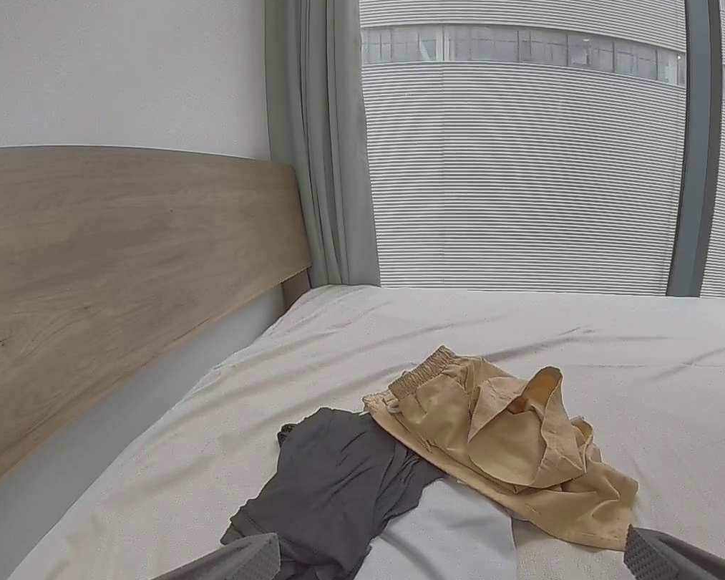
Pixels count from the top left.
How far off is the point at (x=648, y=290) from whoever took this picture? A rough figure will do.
138 centimeters

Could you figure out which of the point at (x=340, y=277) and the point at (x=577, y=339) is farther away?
The point at (x=340, y=277)

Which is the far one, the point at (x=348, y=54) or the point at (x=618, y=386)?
The point at (x=348, y=54)

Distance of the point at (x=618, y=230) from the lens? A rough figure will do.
136 centimeters

